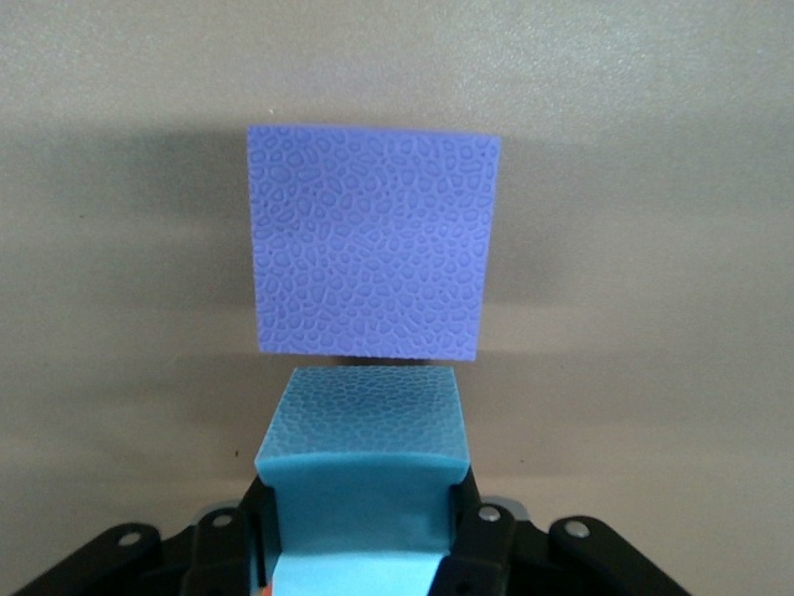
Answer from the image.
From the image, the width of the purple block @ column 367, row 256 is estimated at 5.8 centimeters.
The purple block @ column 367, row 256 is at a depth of 11.9 centimeters.
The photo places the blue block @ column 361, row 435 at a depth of 14.0 centimeters.
